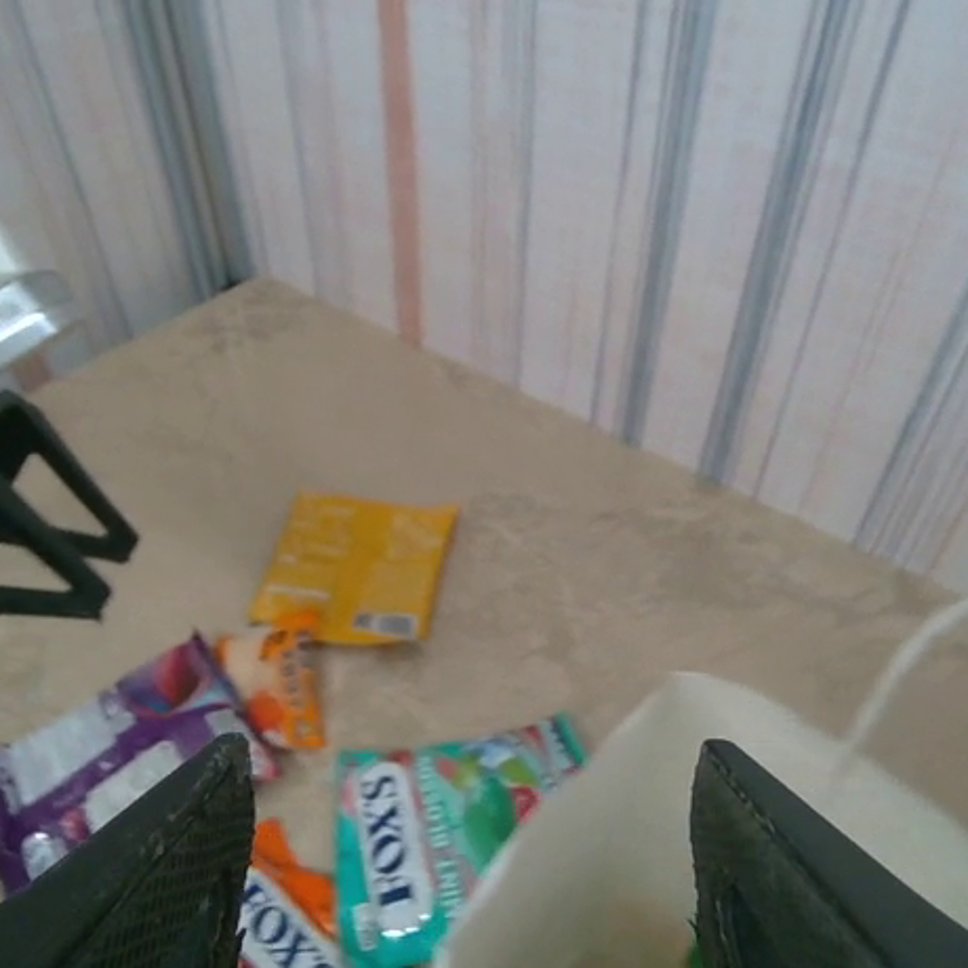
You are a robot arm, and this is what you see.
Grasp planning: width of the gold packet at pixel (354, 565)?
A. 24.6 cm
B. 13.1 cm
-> B. 13.1 cm
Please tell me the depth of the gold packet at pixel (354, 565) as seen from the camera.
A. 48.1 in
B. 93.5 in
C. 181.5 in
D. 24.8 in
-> D. 24.8 in
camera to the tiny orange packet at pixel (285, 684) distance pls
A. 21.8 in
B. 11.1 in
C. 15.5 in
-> A. 21.8 in
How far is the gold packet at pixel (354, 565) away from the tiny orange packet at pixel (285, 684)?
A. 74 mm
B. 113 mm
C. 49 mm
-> B. 113 mm
